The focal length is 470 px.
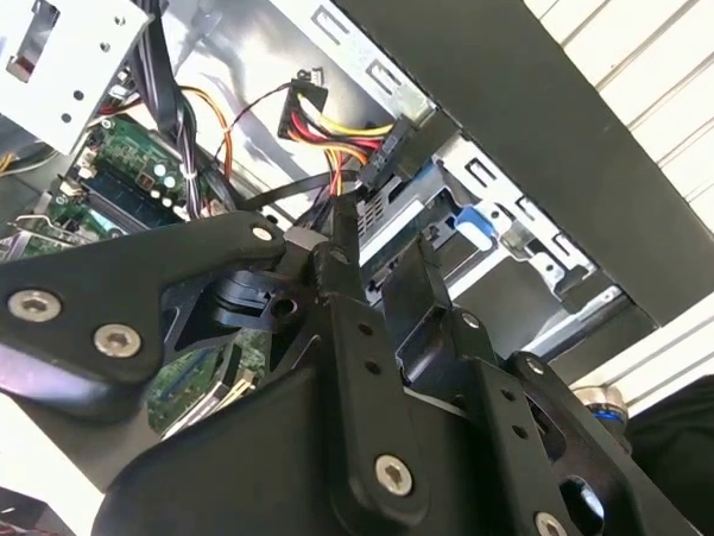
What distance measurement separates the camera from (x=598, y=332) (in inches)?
7.67

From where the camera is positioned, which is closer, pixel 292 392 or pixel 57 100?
pixel 292 392

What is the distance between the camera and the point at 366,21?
0.137m

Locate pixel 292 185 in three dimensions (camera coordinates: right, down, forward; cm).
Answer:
(-4.1, -5.2, 30.2)

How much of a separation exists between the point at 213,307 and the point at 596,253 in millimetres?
143

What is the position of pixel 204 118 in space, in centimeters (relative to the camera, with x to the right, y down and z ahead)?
(-10.3, -10.1, 31.5)

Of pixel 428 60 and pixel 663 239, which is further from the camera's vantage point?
pixel 663 239

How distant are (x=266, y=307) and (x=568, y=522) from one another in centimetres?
7.0

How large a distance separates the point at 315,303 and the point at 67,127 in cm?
12.4

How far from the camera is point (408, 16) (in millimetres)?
137

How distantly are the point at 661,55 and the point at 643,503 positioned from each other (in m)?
0.321

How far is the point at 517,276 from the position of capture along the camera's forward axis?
0.273 metres

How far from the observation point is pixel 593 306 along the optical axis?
196 millimetres

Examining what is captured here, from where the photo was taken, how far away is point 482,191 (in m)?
0.169

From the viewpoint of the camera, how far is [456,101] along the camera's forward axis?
0.487 feet

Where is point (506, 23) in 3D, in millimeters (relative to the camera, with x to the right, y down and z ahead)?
(43, -71, 137)

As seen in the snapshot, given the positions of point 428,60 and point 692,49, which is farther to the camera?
point 692,49

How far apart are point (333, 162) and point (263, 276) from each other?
0.161m

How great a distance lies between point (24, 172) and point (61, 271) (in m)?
0.331

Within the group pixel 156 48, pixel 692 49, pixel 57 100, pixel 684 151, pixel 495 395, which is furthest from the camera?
pixel 684 151

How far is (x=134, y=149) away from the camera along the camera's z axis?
315mm

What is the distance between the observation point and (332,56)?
14.6 centimetres

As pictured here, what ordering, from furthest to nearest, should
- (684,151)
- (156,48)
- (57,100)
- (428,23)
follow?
(684,151) > (156,48) > (57,100) > (428,23)
